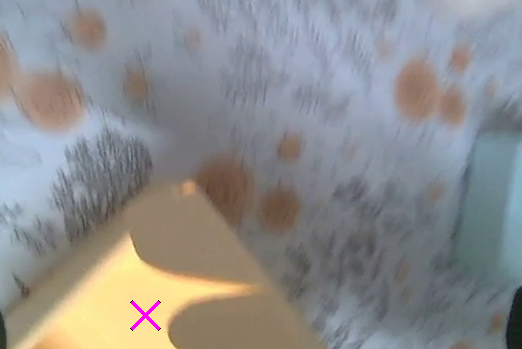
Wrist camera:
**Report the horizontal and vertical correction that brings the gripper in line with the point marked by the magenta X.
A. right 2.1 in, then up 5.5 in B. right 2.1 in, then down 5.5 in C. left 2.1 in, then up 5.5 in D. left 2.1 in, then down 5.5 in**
D. left 2.1 in, then down 5.5 in

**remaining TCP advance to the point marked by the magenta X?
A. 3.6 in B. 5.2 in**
B. 5.2 in

